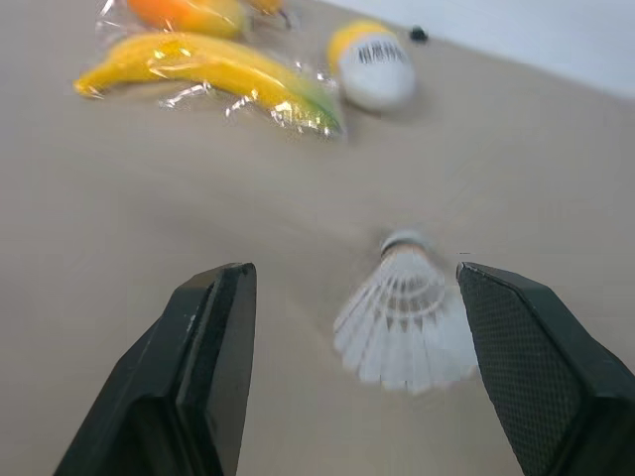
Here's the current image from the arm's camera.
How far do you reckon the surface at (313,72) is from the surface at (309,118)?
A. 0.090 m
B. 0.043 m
A. 0.090 m
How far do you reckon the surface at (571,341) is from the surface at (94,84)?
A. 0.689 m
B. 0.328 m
B. 0.328 m
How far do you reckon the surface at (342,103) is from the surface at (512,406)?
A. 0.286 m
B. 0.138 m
A. 0.286 m
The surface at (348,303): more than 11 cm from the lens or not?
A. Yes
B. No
A. Yes
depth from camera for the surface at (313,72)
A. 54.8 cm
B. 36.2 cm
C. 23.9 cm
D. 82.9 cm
B. 36.2 cm
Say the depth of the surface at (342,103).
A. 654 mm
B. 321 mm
B. 321 mm
